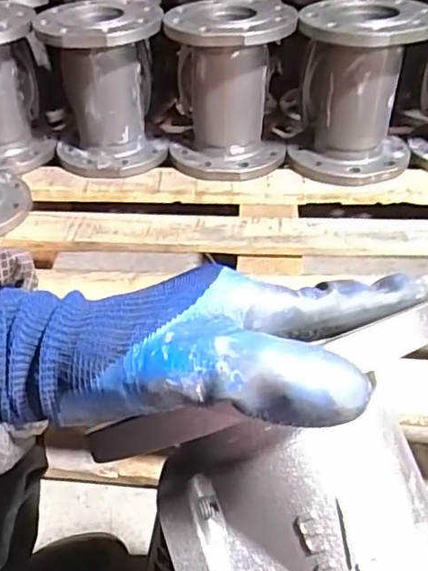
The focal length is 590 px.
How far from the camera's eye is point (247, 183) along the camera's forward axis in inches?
37.08

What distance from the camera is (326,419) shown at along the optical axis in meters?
0.205

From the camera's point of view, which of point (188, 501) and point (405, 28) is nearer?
point (188, 501)

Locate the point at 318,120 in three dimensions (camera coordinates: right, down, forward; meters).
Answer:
(0.161, -0.253, 0.952)

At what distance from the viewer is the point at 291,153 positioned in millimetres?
964

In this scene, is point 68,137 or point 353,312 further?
point 68,137

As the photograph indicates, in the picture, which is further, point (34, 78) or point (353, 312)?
point (34, 78)

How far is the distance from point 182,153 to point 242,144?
98 mm

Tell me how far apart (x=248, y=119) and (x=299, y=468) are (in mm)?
756

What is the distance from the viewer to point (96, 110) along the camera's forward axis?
93.8 cm

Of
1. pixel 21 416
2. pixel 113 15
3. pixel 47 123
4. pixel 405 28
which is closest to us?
pixel 21 416

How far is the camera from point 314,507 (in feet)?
0.834

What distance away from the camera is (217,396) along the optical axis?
201mm

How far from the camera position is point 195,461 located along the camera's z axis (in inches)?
10.96

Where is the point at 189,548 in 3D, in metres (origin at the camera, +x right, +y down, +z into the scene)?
(-0.011, 0.118, 0.255)

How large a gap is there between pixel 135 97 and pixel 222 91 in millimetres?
153

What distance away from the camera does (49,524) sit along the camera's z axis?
66.9cm

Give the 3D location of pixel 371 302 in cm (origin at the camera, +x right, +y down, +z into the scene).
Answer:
(6.8, 0.8, 26.2)

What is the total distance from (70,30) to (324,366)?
773 millimetres

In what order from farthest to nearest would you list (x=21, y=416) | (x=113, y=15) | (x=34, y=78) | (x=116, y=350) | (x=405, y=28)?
(x=34, y=78)
(x=113, y=15)
(x=405, y=28)
(x=21, y=416)
(x=116, y=350)

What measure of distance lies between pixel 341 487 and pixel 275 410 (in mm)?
76

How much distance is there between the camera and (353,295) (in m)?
0.262

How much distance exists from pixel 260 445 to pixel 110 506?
0.493 m
